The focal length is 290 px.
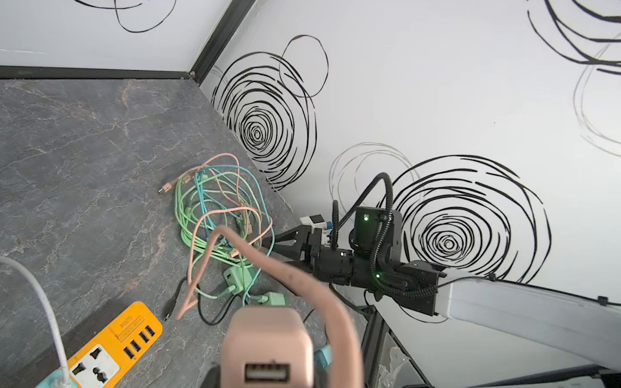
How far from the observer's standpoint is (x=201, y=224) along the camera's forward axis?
0.486 meters

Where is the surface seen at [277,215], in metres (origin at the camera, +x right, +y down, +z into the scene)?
(-0.081, 0.049, 0.674)

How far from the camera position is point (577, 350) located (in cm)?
35.9

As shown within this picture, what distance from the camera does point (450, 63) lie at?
59.3 cm

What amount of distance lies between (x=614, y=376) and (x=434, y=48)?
0.507 metres

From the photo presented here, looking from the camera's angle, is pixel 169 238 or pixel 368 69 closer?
pixel 169 238

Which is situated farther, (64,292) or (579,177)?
(579,177)

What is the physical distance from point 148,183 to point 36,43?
0.255m

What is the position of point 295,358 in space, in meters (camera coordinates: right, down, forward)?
(-0.004, 0.040, 0.074)

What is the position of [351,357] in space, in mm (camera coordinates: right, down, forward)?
(9, 37, 71)

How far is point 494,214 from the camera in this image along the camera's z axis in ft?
2.078

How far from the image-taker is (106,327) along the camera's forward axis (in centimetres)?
27.8

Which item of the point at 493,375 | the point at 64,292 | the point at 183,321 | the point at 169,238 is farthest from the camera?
the point at 493,375

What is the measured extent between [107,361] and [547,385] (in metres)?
0.505

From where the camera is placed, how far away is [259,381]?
0.072 meters

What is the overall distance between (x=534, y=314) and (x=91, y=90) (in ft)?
2.306

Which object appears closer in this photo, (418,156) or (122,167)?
(122,167)

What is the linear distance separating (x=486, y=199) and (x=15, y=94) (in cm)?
80.7

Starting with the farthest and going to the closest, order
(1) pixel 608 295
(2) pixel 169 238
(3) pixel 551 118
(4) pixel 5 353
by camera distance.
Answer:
1. (1) pixel 608 295
2. (3) pixel 551 118
3. (2) pixel 169 238
4. (4) pixel 5 353

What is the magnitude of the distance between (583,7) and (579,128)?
0.553 ft

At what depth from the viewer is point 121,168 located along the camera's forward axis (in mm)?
426

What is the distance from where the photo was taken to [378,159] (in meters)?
0.679

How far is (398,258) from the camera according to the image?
0.484 metres
